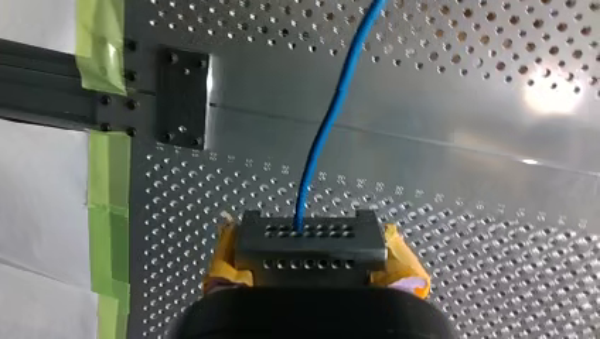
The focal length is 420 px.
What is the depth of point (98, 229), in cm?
51.0
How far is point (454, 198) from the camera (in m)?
0.431
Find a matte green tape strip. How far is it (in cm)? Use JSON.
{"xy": [105, 54], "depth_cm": 43.3}
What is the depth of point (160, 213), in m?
0.490
